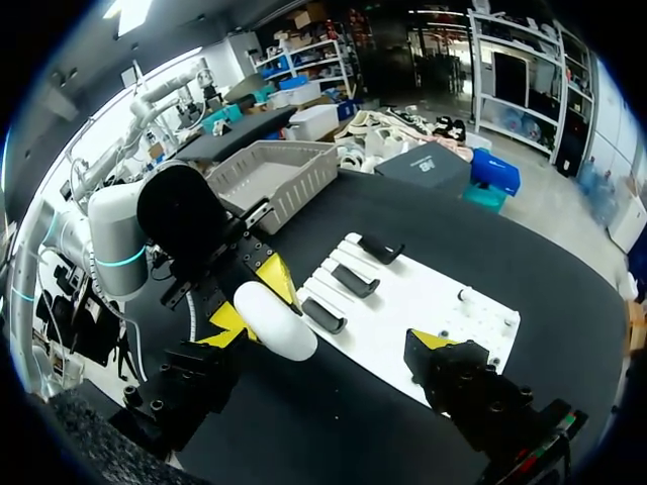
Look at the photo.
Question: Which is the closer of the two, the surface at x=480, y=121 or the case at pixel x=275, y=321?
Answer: Between the case at pixel x=275, y=321 and the surface at x=480, y=121, the nearer to the camera turns out to be the case at pixel x=275, y=321.

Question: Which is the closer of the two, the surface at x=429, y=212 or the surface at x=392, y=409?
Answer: Between the surface at x=392, y=409 and the surface at x=429, y=212, the nearer to the camera turns out to be the surface at x=392, y=409.

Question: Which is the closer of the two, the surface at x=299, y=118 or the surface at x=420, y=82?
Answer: Between the surface at x=420, y=82 and the surface at x=299, y=118, the nearer to the camera turns out to be the surface at x=299, y=118.

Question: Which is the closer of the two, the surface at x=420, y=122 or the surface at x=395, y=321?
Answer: Between the surface at x=395, y=321 and the surface at x=420, y=122, the nearer to the camera turns out to be the surface at x=395, y=321.

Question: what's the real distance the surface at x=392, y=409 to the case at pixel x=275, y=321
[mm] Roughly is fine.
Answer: The distance of the surface at x=392, y=409 from the case at pixel x=275, y=321 is about 195 millimeters.

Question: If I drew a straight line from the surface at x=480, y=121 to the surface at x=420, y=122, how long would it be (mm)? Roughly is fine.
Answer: The real-world distance between the surface at x=480, y=121 and the surface at x=420, y=122 is approximately 2092 millimeters.

